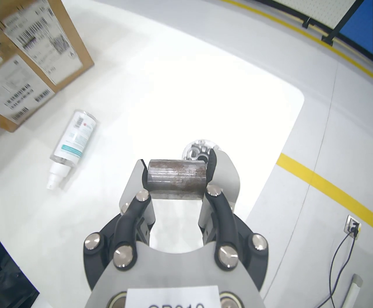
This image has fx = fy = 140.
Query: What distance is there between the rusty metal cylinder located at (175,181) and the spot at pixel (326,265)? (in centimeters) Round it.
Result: 112 centimeters
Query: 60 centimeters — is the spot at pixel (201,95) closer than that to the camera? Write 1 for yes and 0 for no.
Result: 1
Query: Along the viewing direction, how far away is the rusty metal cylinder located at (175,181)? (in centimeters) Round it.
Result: 11 centimeters
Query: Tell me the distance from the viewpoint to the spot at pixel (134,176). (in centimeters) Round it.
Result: 10 centimeters
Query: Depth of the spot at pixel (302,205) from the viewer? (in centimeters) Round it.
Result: 79 centimeters
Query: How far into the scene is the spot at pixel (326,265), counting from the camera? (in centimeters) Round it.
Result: 67 centimeters
